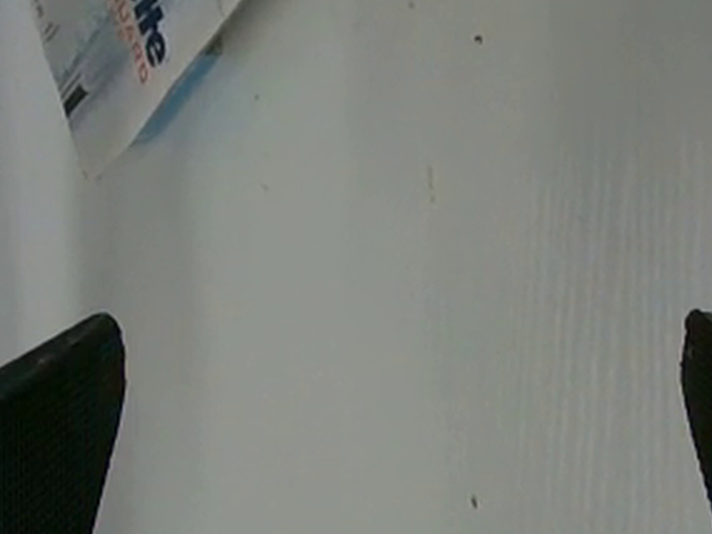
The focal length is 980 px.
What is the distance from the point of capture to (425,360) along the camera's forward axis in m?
0.30

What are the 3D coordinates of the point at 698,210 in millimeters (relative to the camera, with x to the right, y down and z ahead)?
(81, -13, 226)

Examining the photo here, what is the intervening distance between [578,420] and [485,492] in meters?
0.04

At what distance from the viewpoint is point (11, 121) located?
52.5 centimetres

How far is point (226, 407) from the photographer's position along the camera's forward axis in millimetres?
395

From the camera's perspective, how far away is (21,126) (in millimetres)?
515

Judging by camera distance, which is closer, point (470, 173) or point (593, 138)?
point (593, 138)

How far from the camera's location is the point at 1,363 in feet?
1.87

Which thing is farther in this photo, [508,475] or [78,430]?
[508,475]

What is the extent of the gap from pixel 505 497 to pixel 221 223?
160mm

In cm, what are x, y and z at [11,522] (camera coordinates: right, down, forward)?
(-3.8, 2.8, 11.2)

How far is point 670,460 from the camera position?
0.24 meters

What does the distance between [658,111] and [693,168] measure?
0.02 meters

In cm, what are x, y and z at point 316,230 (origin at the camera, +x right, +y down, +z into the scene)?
(-1.3, -1.3, 33.8)

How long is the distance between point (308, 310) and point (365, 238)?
0.139 feet

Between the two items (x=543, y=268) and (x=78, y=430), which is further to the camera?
(x=543, y=268)

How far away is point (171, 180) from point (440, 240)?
156 millimetres

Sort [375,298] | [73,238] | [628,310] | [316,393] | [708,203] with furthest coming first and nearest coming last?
1. [73,238]
2. [316,393]
3. [375,298]
4. [628,310]
5. [708,203]

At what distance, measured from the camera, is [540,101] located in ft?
0.84

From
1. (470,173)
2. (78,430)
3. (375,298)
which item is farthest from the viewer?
(375,298)

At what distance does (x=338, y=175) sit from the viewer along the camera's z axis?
32.5 centimetres

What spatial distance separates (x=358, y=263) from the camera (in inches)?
12.69

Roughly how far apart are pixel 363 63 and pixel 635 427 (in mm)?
141
